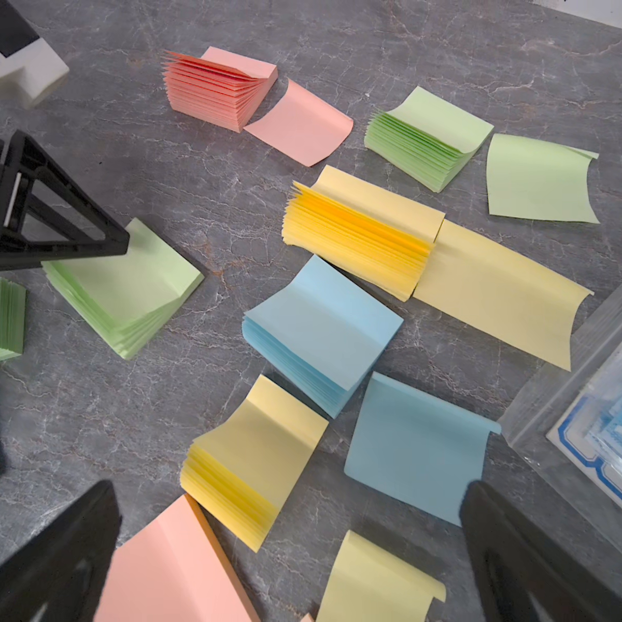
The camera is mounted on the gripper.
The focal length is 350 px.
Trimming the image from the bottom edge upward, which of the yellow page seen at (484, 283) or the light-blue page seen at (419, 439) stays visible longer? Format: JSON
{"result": "the yellow page"}
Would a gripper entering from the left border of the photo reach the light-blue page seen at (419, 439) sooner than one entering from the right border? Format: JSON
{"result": "no"}
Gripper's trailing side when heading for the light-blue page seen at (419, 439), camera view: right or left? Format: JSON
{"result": "left"}
